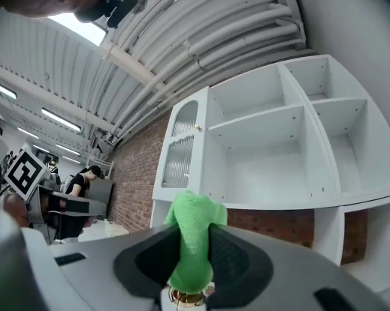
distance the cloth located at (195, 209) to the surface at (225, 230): 3 cm
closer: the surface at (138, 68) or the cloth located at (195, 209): The cloth located at (195, 209)
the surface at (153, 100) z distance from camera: 153 cm
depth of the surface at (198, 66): 104 cm
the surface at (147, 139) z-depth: 176 cm
